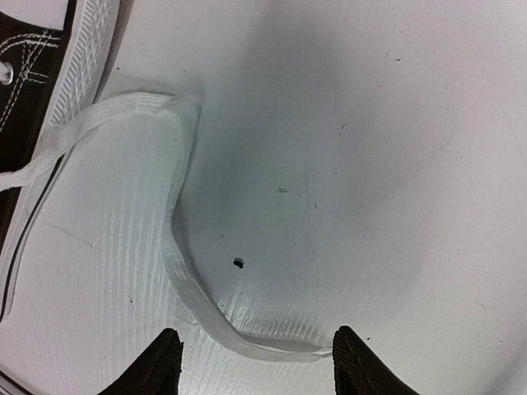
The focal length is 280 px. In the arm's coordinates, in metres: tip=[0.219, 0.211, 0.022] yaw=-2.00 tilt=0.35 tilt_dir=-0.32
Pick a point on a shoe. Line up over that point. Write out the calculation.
Shoe: at (53, 48)
Going straight down, the gripper lands at: (264, 305)
Offset right in the picture: about -0.080 m
Offset up in the picture: about 0.110 m
Picture right, in the arm's axes = (cos(yaw), sin(yaw)) = (cos(-2.00), sin(-2.00)) = (-0.416, -0.909)
Picture up, in the arm's axes = (-sin(yaw), cos(yaw)) = (0.909, -0.416)
Move = offset right * picture right + offset up * picture up = -0.080 * (-0.416, -0.909) + 0.110 * (0.909, -0.416) = (0.133, 0.027) m
New position = tip + move = (0.219, 0.211) + (0.133, 0.027) = (0.352, 0.238) m
Length of the move = sqrt(0.133^2 + 0.027^2) = 0.136 m
Lined up before the move (within 0.02 m)? 0.136 >= 0.02, so no
